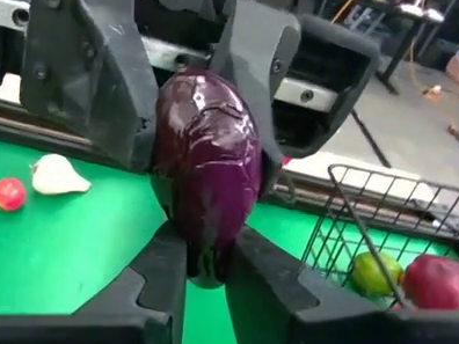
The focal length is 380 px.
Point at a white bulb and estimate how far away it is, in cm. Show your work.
Pixel: (57, 181)
Edges: (62, 156), (62, 192)
Apparent size = 192 - 156 = 36 px
True size ~ 4.0 cm
Distance = focal length * true size / apparent size = 380 * 4.0 / 36 = 42.2 cm
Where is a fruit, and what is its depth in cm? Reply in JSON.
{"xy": [444, 286], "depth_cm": 35.7}
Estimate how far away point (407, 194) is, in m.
0.592
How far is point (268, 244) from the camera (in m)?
0.088
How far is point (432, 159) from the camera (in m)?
2.780
